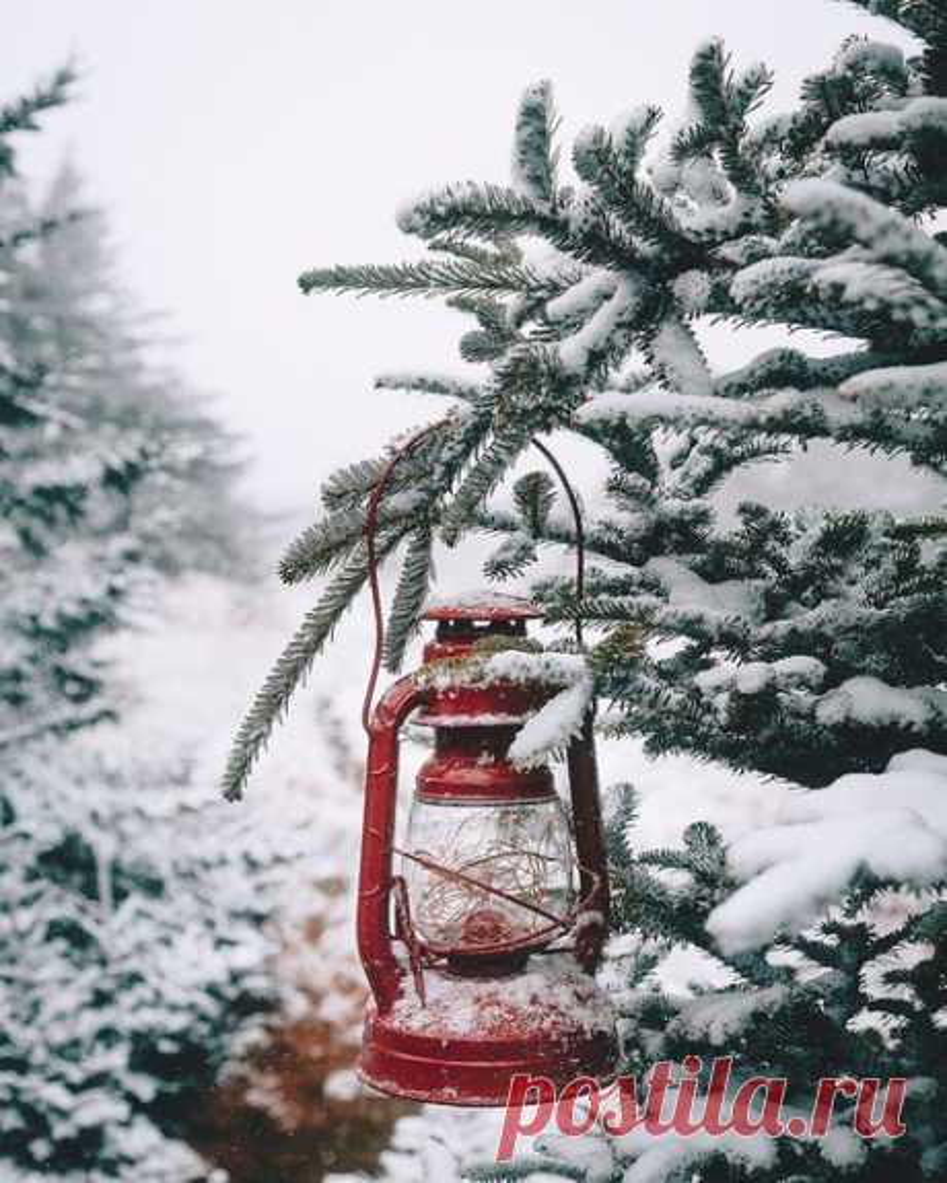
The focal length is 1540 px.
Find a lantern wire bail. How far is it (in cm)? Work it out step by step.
Pixel: (375, 558)
Endpoints: (371, 599), (569, 480)
Apparent size = √((569 - 371)² + (599 - 480)²) = 231 px
True size ≈ 11.2 cm
Depth = focal length × true size / apparent size = 1540 × 11.2 / 231 = 74.7 cm
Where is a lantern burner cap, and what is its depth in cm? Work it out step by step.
Pixel: (482, 607)
Endpoints: (427, 607), (540, 610)
Apparent size = √((540 - 427)² + (610 - 607)²) = 113 px
True size ≈ 5.7 cm
Depth = focal length × true size / apparent size = 1540 × 5.7 / 113 = 77.7 cm
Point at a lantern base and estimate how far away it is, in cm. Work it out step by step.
Pixel: (488, 1035)
Endpoints: (361, 1058), (612, 1019)
Apparent size = √((612 - 361)² + (1058 - 1019)²) = 254 px
True size ≈ 12.1 cm
Depth = focal length × true size / apparent size = 1540 × 12.1 / 254 = 73.4 cm
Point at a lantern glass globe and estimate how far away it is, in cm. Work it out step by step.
Pixel: (484, 865)
Endpoints: (408, 885), (571, 858)
Apparent size = √((571 - 408)² + (885 - 858)²) = 165 px
True size ≈ 8.7 cm
Depth = focal length × true size / apparent size = 1540 × 8.7 / 165 = 81.2 cm
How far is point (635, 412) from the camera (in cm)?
60.3
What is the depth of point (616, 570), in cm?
87.5
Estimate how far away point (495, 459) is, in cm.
66.8
